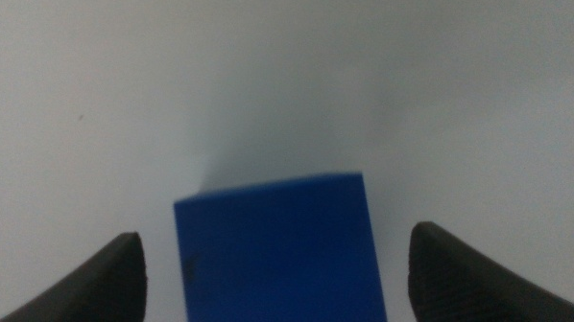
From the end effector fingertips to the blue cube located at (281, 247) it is 4 mm.
